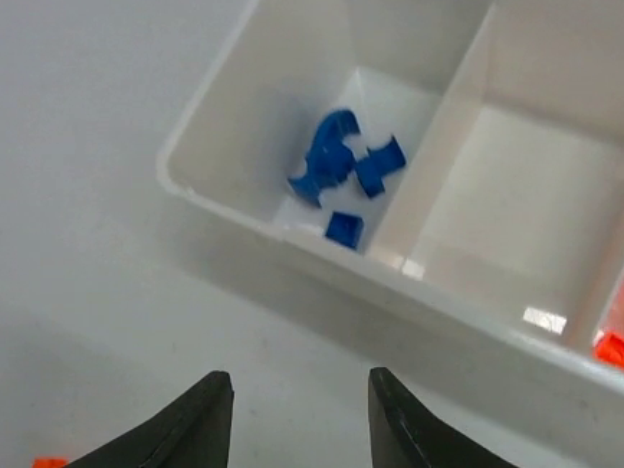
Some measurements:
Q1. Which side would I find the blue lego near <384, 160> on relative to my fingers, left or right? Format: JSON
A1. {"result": "right"}

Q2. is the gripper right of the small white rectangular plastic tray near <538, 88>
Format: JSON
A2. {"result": false}

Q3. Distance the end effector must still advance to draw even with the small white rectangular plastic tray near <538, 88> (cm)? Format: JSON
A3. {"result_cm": 17.1}

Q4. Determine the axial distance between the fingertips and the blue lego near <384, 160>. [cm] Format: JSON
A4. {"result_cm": 16.6}

